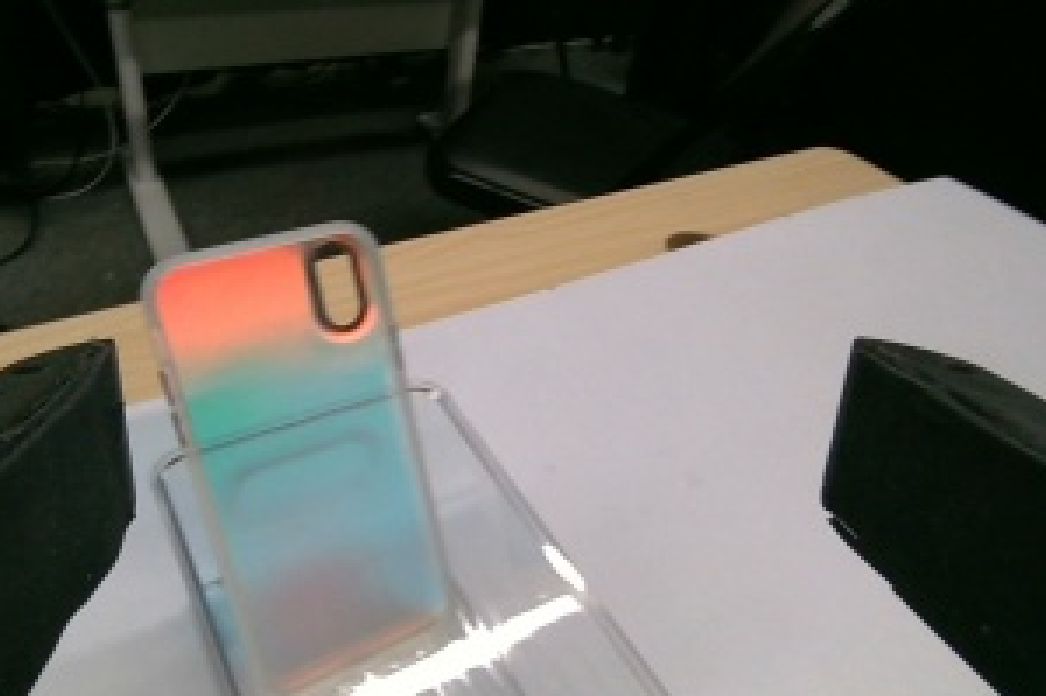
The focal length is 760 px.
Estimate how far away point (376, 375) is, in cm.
25.3
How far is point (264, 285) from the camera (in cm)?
23.2
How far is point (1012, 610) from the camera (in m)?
0.068
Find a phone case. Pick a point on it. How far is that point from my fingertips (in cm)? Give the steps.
Where the fingertips would meet: pixel (496, 383), depth: about 11.2 cm
Phone case: pixel (285, 372), depth: about 24.0 cm
Ahead = object depth - fingertip depth = 24.0 - 11.2 = 12.8 cm
Right of the fingertips: about -5.5 cm
Down from the fingertips: about -0.1 cm
Distance = sqrt(ahead^2 + right^2 + down^2) = sqrt(12.8^2 + (-5.5)^2 + (-0.1)^2) = 13.9 cm
